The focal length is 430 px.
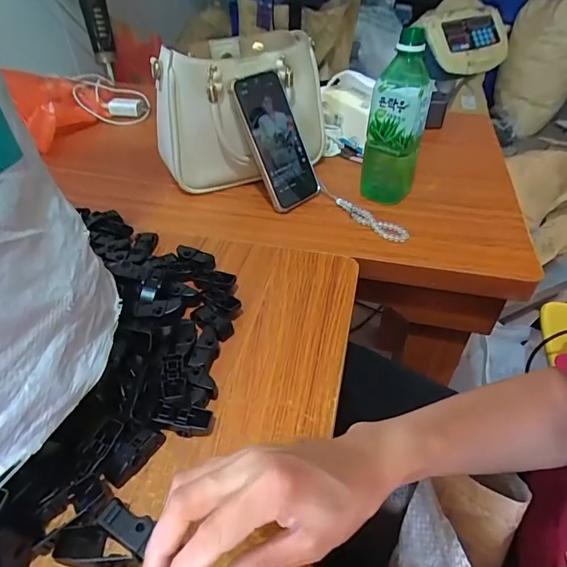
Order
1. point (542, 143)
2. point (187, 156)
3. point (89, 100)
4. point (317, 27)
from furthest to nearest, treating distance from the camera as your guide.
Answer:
point (542, 143)
point (317, 27)
point (89, 100)
point (187, 156)

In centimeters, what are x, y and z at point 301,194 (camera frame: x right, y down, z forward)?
(2.4, -12.1, 57.6)

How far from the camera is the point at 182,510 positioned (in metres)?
0.220

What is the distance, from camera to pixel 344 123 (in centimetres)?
67.9

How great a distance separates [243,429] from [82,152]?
550mm

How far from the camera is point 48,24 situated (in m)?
1.131

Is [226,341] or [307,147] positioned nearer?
[226,341]

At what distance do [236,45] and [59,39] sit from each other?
886mm

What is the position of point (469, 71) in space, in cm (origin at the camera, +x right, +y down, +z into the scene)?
(44.4, -50.8, 101.8)

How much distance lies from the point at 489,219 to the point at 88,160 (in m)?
0.590

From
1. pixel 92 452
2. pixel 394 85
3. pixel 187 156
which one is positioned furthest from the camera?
pixel 187 156

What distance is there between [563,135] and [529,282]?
81.05 inches

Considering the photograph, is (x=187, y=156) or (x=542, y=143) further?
(x=542, y=143)

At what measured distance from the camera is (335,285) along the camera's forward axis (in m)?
0.455

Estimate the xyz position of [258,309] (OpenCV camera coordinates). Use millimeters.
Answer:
(-25, 27, 434)

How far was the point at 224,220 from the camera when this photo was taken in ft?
1.787

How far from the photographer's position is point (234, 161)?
0.563 metres

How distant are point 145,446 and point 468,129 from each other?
0.693m

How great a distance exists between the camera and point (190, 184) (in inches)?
22.85

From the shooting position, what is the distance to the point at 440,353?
23.83 inches

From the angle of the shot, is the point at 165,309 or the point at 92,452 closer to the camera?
the point at 92,452

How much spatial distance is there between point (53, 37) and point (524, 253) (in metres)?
1.294

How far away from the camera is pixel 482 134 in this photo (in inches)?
27.98
